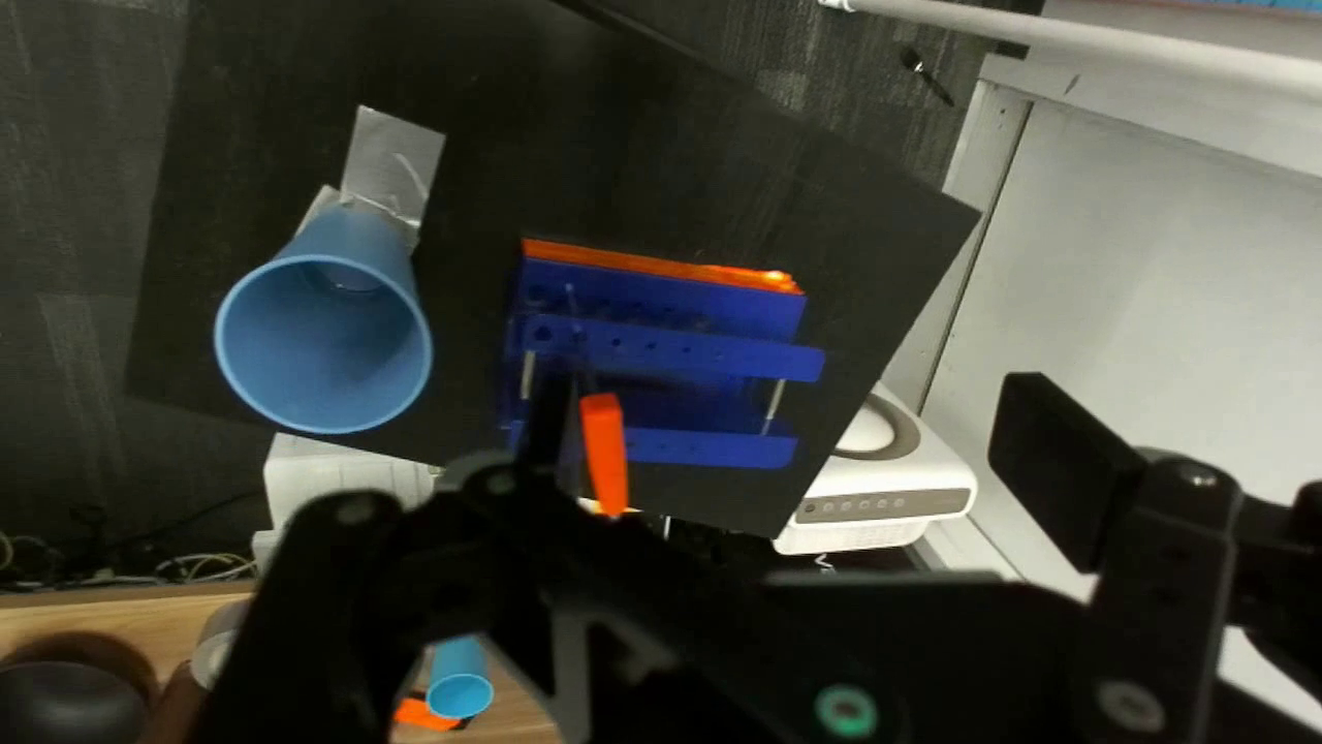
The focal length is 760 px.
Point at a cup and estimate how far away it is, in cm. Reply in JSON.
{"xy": [323, 334], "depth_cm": 41.2}
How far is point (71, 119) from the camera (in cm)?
115.7
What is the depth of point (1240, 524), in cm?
11.3
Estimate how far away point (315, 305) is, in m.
0.422
